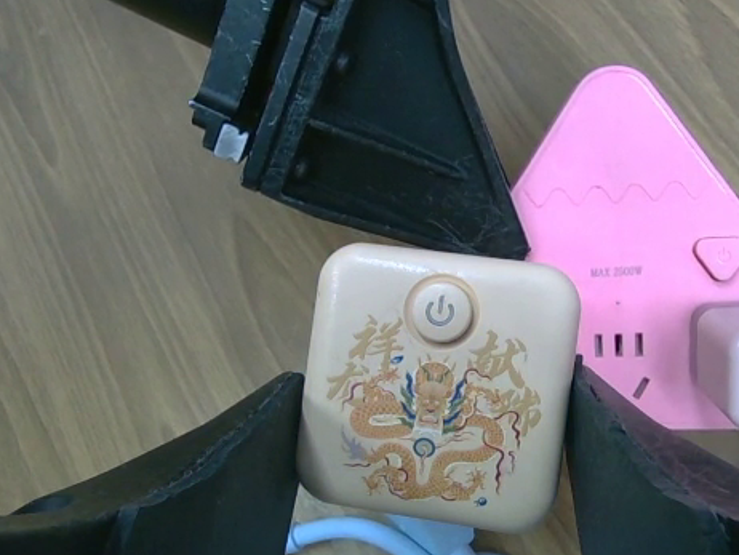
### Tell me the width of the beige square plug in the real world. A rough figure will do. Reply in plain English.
0.05 m or so.

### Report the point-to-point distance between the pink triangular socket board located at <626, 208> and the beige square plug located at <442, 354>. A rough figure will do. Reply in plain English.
Best guess: 0.09 m.

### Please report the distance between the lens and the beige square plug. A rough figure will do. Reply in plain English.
0.13 m or so.

